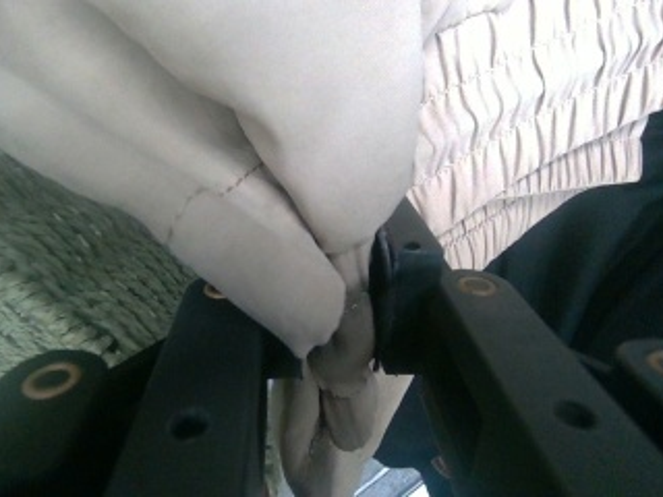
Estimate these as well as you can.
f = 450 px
Prompt: Estimate the distance between the camera and the spot at 286,166. [centimetres] Just the number.
Response: 7.1

Prompt: Locate any cloth and estimate the distance from the camera (centimetres).
Response: 299,239, 7.6 centimeters

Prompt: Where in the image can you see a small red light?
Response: no small red light in view

